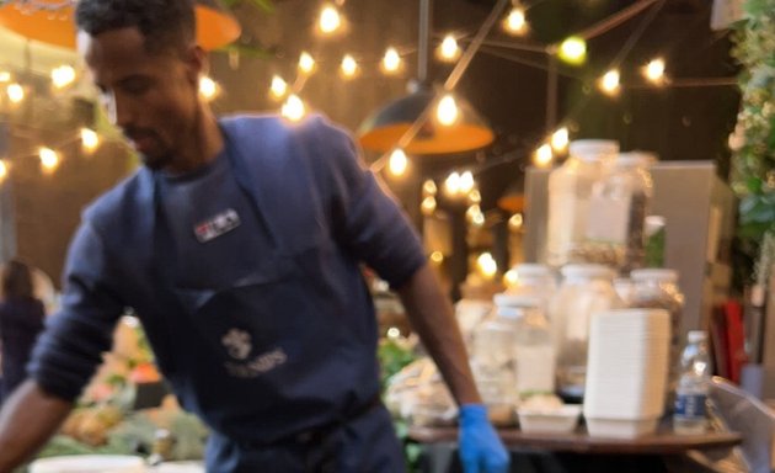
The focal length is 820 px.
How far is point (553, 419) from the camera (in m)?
1.479
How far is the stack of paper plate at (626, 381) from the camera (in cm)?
144.9
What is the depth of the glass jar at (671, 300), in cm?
167.6
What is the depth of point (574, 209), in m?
1.821
